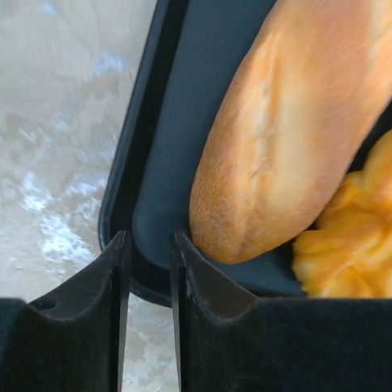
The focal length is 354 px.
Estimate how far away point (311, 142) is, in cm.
15.3
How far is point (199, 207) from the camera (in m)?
0.164
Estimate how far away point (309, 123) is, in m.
0.152
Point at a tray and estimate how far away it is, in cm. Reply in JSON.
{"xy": [126, 192], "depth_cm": 19.5}
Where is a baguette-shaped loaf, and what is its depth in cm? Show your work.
Location: (291, 132)
Opposite edges: (234, 75), (358, 150)
Size in the image = sqrt((358 - 234)**2 + (150 - 75)**2) = 145 px
Actual size ~ 6.4 cm
Distance = focal length * actual size / size in the image = 354 * 6.4 / 145 = 15.6 cm
